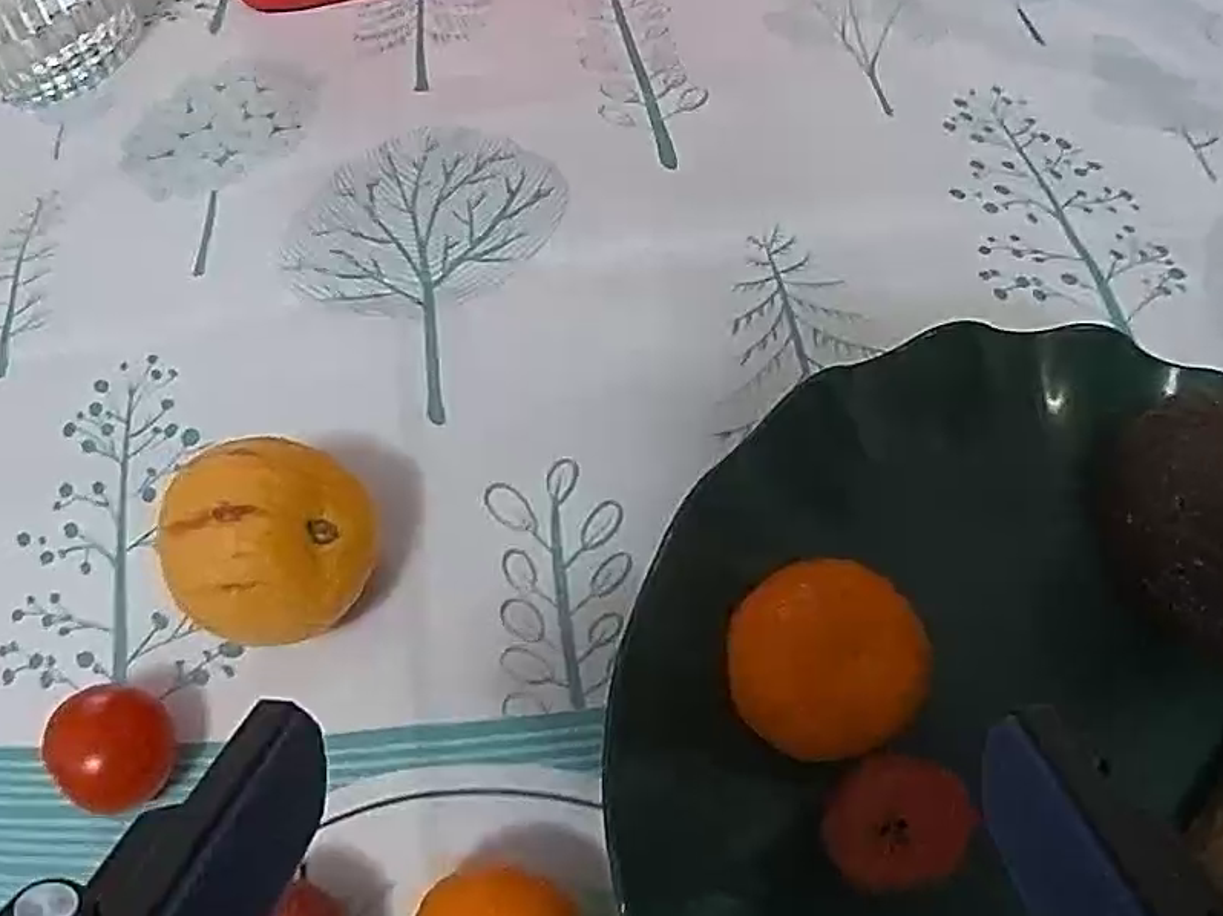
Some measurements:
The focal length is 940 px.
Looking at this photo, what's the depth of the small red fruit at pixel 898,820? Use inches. 7.3
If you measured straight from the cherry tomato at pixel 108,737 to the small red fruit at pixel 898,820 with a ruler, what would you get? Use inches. 7.3
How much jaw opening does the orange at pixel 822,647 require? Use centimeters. 4.6
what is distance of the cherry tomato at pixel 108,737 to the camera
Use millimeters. 197
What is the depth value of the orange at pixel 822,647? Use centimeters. 19.8
